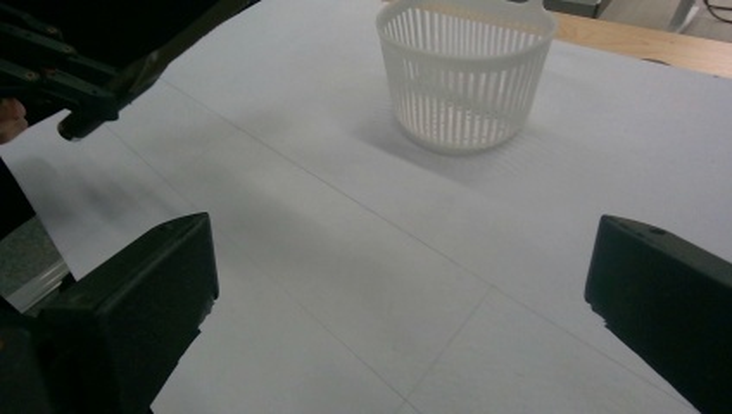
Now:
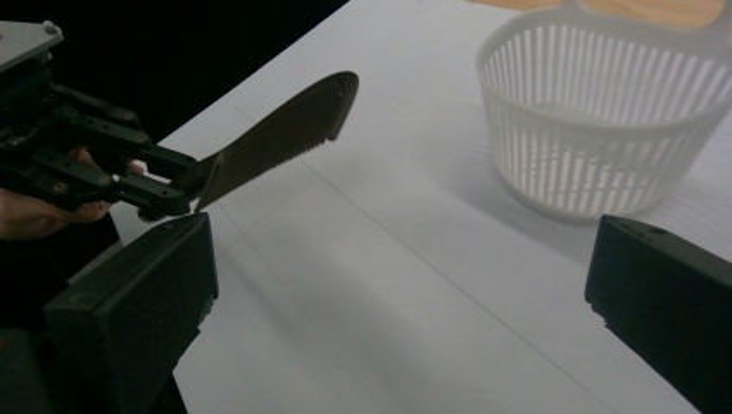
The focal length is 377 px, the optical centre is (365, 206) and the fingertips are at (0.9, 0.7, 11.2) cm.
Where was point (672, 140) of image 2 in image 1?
[520, 69]
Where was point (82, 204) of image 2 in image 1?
[3, 99]
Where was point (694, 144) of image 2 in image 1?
[532, 76]
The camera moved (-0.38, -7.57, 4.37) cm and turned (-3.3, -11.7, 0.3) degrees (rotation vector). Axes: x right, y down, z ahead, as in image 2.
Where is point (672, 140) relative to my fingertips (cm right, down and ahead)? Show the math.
Match in image 1: (520, 69)
Lens distortion: small
With the camera's turn undone = (520, 69) rotated by (3.3, 11.7, -0.3) degrees = (624, 25)
Shift in y = 25 − 140 = -115 px
Pixels from centre = 25 − 206 = -181 px
Depth = (focal length × move down − pixels from centre × move ahead) / shift = (377 × (-7.57) − (-181) × 4.37) / (-115) = (-2853.89 − (-790.97)) / (-115) = -2062.92 / (-115) = 17.9 cm
Right of the camera ≈ 14.8 cm
Down from the camera ≈ -3.2 cm
From the fingertips = (right, down, depth) − fingertips = (14.8, -3.2, 17.9) − (0.9, 0.7, 11.2) = (13.9, -3.9, 6.7) cm
If I closed now, would that point be between the fingertips? no
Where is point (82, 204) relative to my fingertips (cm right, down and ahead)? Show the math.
Match in image 1: (3, 99)
Lens distortion: small
With the camera's turn undone = (3, 99) rotated by (3.3, 11.7, -0.3) degrees = (123, 95)
Shift in y = 95 − 204 = -109 px
Pixels from centre = 95 − 206 = -111 px
Depth = (focal length × move down − pixels from centre × move ahead) / shift = (377 × (-7.57) − (-111) × 4.37) / (-109) = (-2853.89 − (-485.07)) / (-109) = -2368.82 / (-109) = 21.7 cm
Right of the camera ≈ -16.5 cm
Down from the camera ≈ -0.1 cm
From the fingertips = (right, down, depth) − fingertips = (-16.5, -0.1, 21.7) − (0.9, 0.7, 11.2) = (-17.4, -0.8, 10.5) cm
If I closed now, would that point be between the fingertips? no
